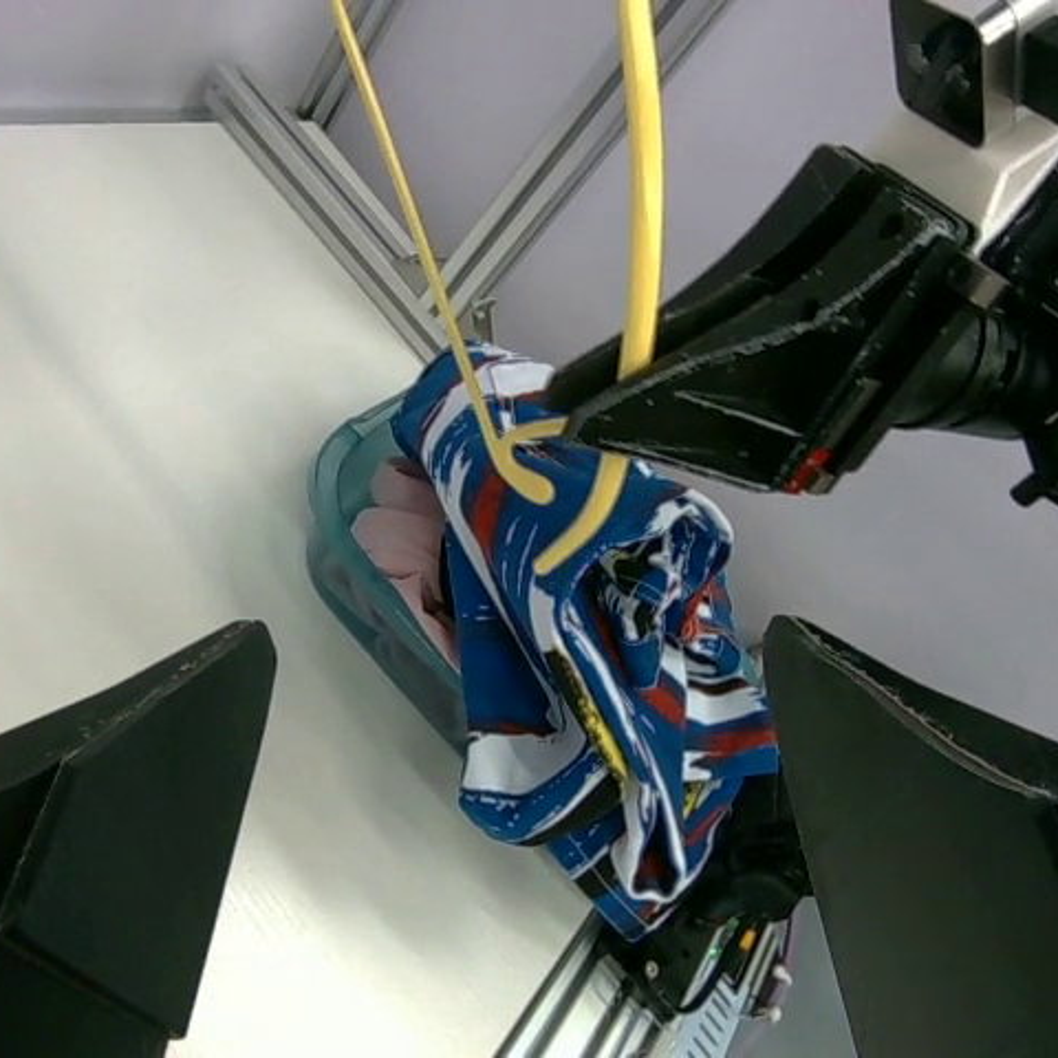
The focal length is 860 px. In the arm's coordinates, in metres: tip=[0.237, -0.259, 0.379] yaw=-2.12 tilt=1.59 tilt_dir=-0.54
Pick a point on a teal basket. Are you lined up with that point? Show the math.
Teal basket: at (340, 554)
Where the gripper would land if it went straight down: (61, 1023)
Gap right in the picture ≈ 0.063 m
Gap up in the picture ≈ 0.246 m
Picture right, in the arm's axes = (cos(yaw), sin(yaw)) = (cos(-2.12), sin(-2.12)) = (-0.522, -0.853)
Picture up, in the arm's axes = (-sin(yaw), cos(yaw)) = (0.853, -0.522)
Move = gap right * picture right + gap up * picture up = 0.063 * (-0.522, -0.853) + 0.246 * (0.853, -0.522) = (0.177, -0.182) m
Goal = tip + move = (0.237, -0.259) + (0.177, -0.182) = (0.414, -0.441) m
Distance to move = sqrt(0.177^2 + (-0.182)^2) = 0.254 m
Lined up (within 0.02 m)? 0.254 >= 0.02, so no
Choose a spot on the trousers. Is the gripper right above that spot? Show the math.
Trousers: at (598, 640)
Where the gripper would land if it went straight down: (61, 1023)
Gap right in the picture ≈ 0.160 m
Gap up in the picture ≈ 0.155 m
Picture right, in the arm's axes = (cos(yaw), sin(yaw)) = (cos(-2.12), sin(-2.12)) = (-0.522, -0.853)
Picture up, in the arm's axes = (-sin(yaw), cos(yaw)) = (0.853, -0.522)
Move = gap right * picture right + gap up * picture up = 0.160 * (-0.522, -0.853) + 0.155 * (0.853, -0.522) = (0.049, -0.217) m
Goal = tip + move = (0.237, -0.259) + (0.049, -0.217) = (0.286, -0.476) m
Distance to move = sqrt(0.049^2 + (-0.217)^2) = 0.222 m
Lined up (within 0.02 m)? 0.222 >= 0.02, so no
